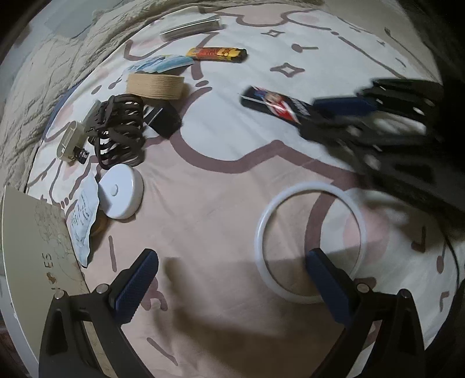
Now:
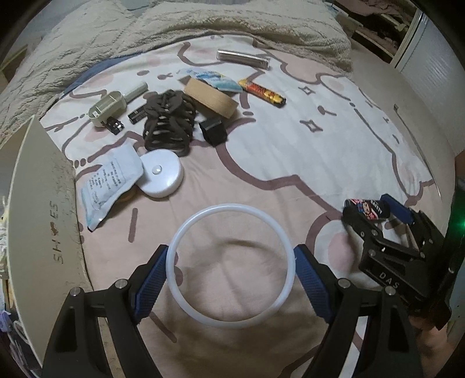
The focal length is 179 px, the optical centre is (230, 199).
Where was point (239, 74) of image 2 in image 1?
[187, 45]
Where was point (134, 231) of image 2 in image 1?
[115, 259]
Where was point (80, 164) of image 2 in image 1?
[65, 204]
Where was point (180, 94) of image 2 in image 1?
[111, 99]
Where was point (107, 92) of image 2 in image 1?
[69, 124]
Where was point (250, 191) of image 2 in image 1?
[218, 181]
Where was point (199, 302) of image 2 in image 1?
[189, 326]
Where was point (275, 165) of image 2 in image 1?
[245, 135]
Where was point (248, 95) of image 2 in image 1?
[202, 63]
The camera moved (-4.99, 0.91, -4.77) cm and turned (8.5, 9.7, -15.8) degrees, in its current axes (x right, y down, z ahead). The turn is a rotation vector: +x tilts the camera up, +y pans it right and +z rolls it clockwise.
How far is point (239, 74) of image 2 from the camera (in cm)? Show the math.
Match in image 1: (187, 45)
Lens distortion: too large to triangulate
Depth ≈ 25.8 cm
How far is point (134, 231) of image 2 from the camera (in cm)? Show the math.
Match in image 1: (115, 259)
Lens distortion: too large to triangulate
Depth ≈ 15.6 cm
